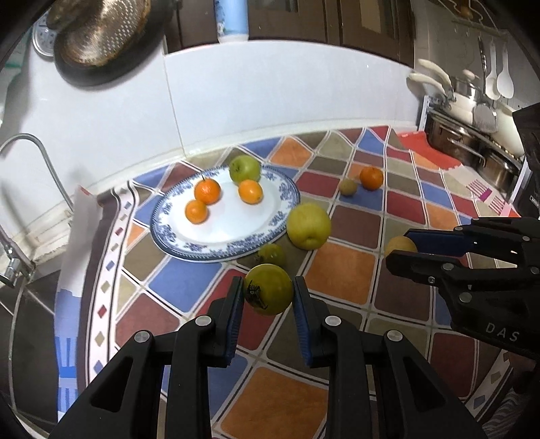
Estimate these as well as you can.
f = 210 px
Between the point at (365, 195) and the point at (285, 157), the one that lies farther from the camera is the point at (285, 157).
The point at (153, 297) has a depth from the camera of 19cm.
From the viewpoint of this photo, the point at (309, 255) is 22cm away.
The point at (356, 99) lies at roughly 40cm from the camera.
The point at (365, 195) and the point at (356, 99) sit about 29cm from each other.
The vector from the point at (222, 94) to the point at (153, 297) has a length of 34cm.
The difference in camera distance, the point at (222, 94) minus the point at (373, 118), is -14cm.
